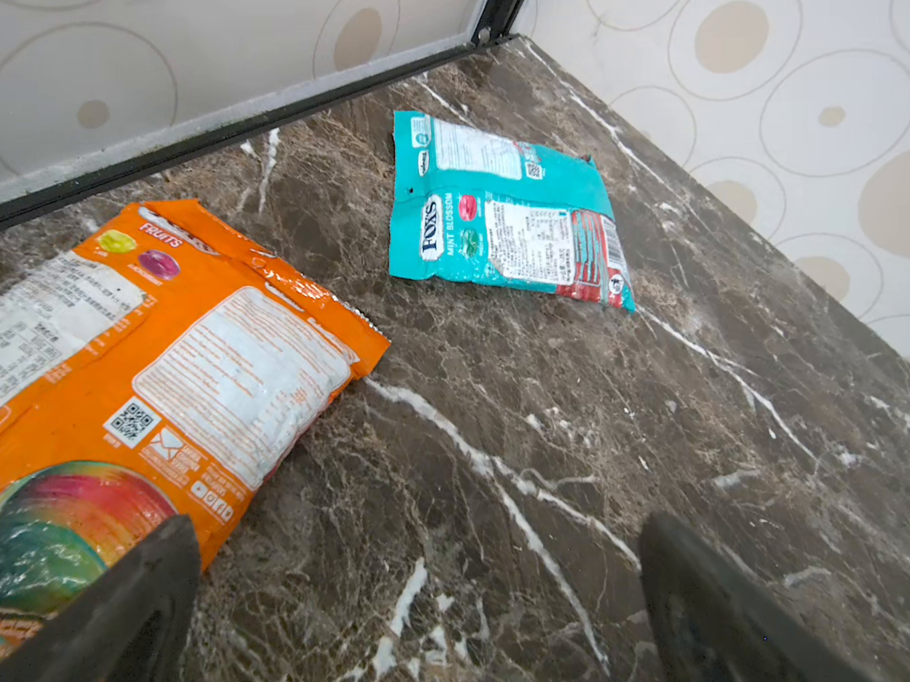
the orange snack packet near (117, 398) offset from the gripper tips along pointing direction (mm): 55
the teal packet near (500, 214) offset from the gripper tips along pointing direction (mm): 210
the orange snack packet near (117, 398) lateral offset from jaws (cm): left by 9.9
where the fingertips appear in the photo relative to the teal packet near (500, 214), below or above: below
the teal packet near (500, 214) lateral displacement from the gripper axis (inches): right by 2.1
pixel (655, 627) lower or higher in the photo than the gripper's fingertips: lower
